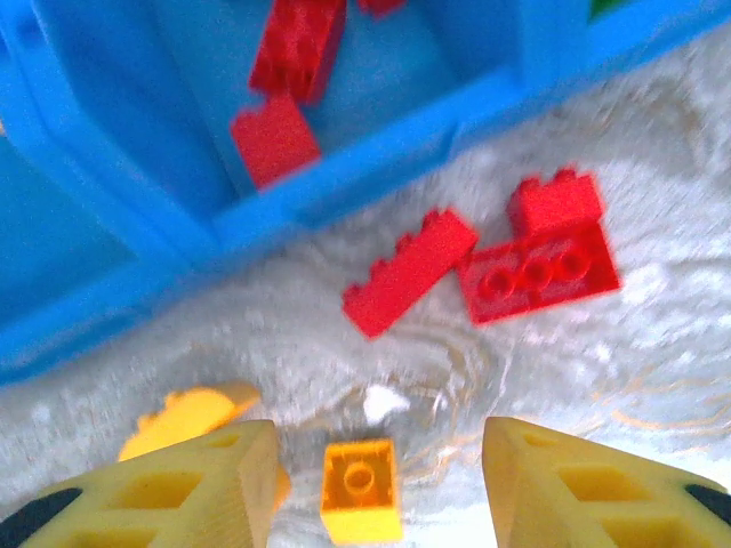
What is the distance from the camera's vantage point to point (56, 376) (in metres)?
0.234

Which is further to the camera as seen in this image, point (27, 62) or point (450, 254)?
point (450, 254)

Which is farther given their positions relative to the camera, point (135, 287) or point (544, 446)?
point (135, 287)

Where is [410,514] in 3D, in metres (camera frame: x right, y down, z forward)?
(0.018, 0.112, 0.208)

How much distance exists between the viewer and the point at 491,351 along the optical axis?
0.692 ft

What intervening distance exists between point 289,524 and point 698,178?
10.00 inches

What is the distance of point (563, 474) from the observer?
6.8 cm

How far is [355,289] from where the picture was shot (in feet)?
0.635

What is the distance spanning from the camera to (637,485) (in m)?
0.064

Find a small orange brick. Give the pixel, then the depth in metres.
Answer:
[360,489], 0.192 metres

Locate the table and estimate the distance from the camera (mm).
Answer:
(640, 377), 203 mm

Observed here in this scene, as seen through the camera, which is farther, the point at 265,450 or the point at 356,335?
the point at 356,335

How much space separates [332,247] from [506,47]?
0.115 metres

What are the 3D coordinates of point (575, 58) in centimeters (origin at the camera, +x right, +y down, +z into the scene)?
(7.2, -7.6, 15.7)

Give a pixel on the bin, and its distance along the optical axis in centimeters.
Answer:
(343, 183), 17.0 centimeters

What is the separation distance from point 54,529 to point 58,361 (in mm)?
186

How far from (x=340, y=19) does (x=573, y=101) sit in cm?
12.2

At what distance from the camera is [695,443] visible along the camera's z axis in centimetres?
19.8

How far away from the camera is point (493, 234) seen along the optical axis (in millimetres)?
216

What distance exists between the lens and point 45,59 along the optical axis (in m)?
0.122
